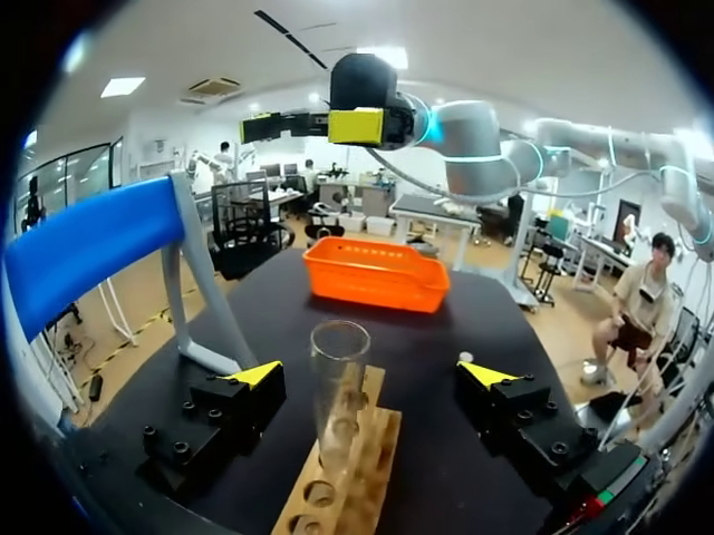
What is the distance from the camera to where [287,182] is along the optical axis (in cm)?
426.7

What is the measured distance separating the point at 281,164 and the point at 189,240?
5.866m

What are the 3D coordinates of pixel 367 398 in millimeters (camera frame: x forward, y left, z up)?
(187, 0, -104)

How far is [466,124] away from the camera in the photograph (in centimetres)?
27.1

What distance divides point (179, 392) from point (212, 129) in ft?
18.947

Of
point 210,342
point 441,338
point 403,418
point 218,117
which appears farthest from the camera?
point 218,117

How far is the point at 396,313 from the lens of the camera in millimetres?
459

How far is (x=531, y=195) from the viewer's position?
1.833m

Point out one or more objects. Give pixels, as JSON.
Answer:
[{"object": "glass test tube", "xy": [340, 385]}]

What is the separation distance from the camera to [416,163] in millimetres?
4526

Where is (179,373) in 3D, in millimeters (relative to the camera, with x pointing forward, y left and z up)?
(248, 282, -142)

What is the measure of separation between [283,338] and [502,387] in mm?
352

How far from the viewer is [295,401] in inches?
10.24

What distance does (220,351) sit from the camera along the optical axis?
311 millimetres

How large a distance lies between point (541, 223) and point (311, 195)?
4117 millimetres

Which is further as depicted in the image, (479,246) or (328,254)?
(479,246)

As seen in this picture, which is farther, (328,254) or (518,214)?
(518,214)

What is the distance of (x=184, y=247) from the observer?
18.6cm
